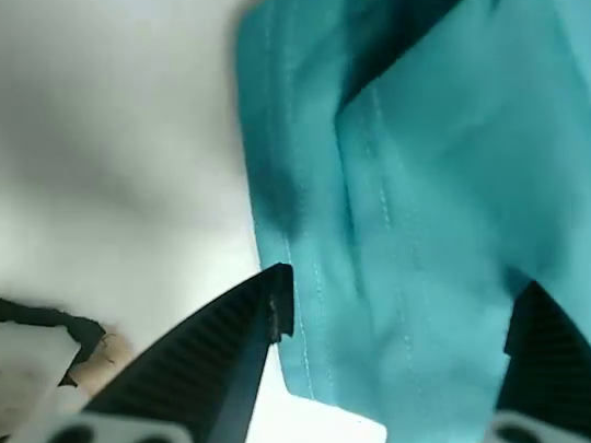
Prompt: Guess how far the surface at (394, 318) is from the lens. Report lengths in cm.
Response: The camera is 14.4 centimeters from the surface at (394, 318).

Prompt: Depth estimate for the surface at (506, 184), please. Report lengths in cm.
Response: That's 12.6 centimeters.

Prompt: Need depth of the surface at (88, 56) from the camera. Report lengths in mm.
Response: The surface at (88, 56) sits about 121 millimeters away.

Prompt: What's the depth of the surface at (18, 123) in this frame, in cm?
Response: Around 13.0 centimeters.

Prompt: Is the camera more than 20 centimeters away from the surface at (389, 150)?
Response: no

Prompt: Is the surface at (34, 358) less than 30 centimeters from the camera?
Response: yes

